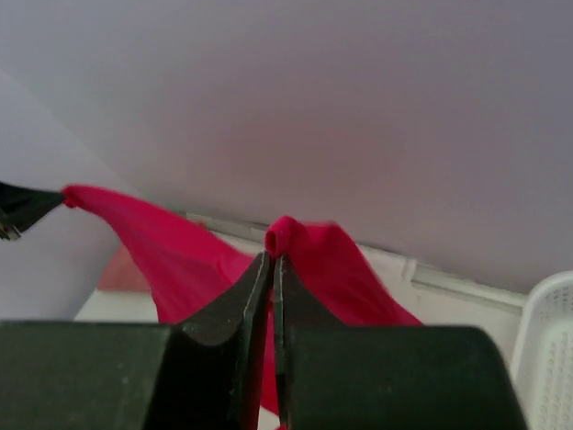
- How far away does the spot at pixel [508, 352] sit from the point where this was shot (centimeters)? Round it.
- about 49 centimeters
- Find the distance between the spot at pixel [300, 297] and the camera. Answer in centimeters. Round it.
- about 9 centimeters
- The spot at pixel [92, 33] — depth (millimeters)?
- about 531 millimeters
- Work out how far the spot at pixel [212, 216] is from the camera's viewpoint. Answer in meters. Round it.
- about 0.93 meters
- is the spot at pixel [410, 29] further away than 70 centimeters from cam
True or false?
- false
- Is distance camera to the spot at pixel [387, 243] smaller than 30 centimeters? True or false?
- false
